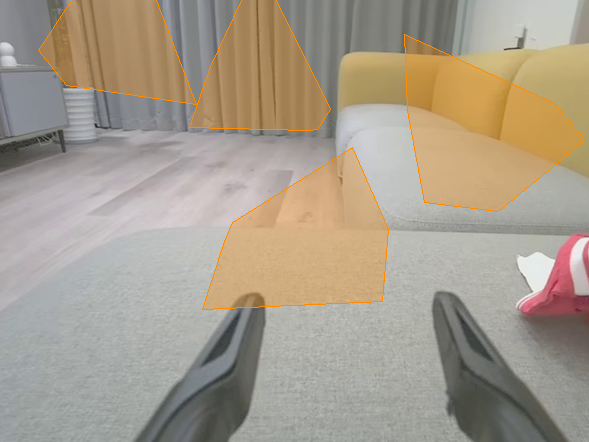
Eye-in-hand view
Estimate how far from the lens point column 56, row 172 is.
2.38 meters.
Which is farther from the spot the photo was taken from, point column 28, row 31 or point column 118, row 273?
Point column 28, row 31.
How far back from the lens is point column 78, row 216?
1.71 meters.
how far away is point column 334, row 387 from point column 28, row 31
3.52 meters.
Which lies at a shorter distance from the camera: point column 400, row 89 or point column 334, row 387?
Point column 334, row 387.
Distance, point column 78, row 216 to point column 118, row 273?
1.46 meters.
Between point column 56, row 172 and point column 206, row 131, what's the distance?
1.62 meters.
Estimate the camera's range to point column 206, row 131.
3.85 meters.
